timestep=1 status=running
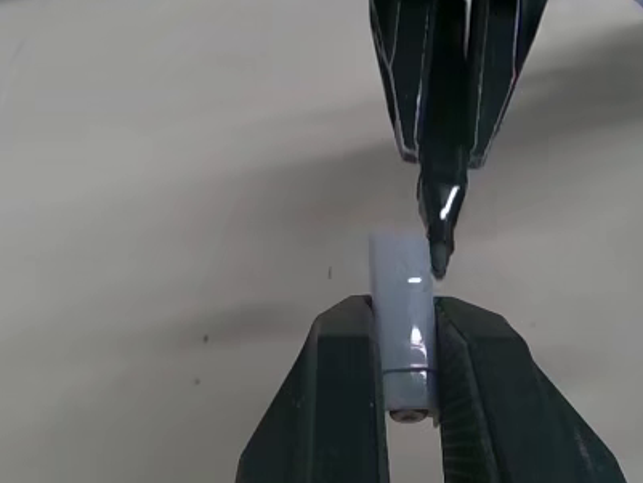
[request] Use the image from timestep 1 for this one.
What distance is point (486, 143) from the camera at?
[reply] 11.4 cm.
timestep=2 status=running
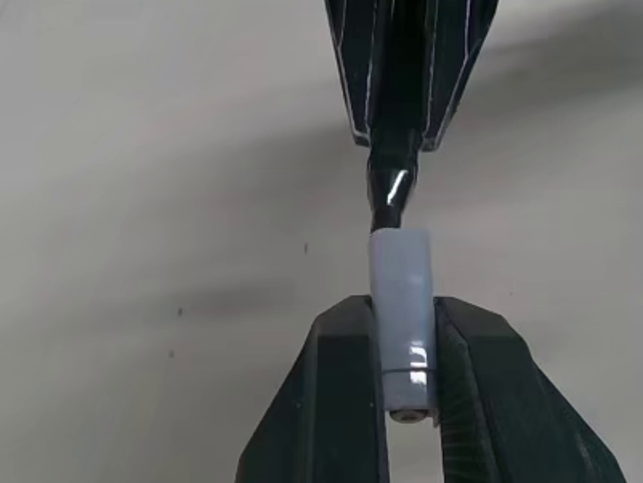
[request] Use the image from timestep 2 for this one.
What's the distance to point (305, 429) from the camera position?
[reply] 6.7 cm.
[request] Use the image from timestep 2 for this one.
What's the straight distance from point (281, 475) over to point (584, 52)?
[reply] 29.4 cm.
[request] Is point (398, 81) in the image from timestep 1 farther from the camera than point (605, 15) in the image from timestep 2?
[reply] No.
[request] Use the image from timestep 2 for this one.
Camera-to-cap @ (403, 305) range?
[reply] 9.2 cm.
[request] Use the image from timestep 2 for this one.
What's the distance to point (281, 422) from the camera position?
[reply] 7.0 cm.
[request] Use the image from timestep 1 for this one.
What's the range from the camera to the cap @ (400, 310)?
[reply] 9.1 cm.
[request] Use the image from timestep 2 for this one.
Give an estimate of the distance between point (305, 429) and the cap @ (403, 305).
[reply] 3.0 cm.
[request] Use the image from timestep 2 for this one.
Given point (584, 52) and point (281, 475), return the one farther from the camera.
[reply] Point (584, 52).
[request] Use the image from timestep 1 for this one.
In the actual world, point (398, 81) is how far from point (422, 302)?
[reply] 4.5 cm.
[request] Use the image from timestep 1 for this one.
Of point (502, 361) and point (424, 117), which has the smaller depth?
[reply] Point (502, 361).
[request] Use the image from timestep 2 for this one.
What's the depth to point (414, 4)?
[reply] 12.6 cm.
